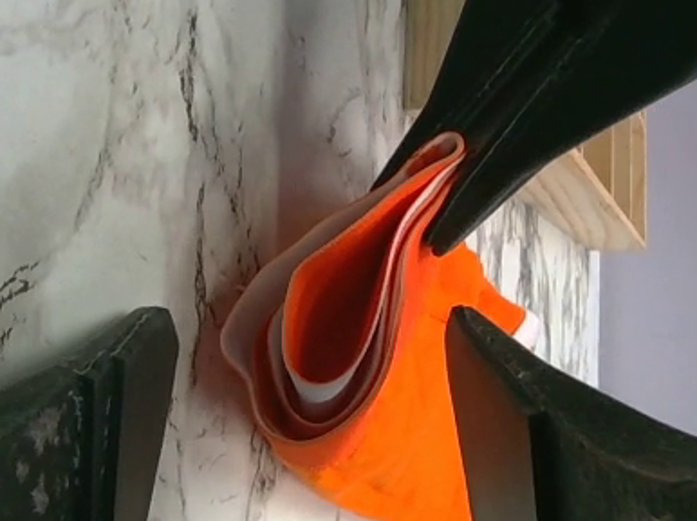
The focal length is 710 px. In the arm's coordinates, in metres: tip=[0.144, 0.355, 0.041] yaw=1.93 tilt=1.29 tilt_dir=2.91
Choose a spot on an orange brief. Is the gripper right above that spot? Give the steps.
Orange brief: at (334, 334)
Where the gripper would land: (287, 324)
Error right in the picture ≈ 0.014 m
Error up in the picture ≈ -0.003 m
Picture right, in the arm's axes = (cos(yaw), sin(yaw)) = (cos(1.93), sin(1.93)) = (-0.352, 0.936)
Picture up, in the arm's axes = (-sin(yaw), cos(yaw)) = (-0.936, -0.352)
Move = error right × picture right + error up × picture up = 0.014 × (-0.352, 0.936) + (-0.003) × (-0.936, -0.352) = (-0.002, 0.014) m
Goal = tip + move = (0.144, 0.355) + (-0.002, 0.014) = (0.142, 0.369) m
Distance to move = √((-0.002)² + 0.014²) = 0.014 m
Lined up (within 0.02 m)? 0.014 < 0.02, so yes
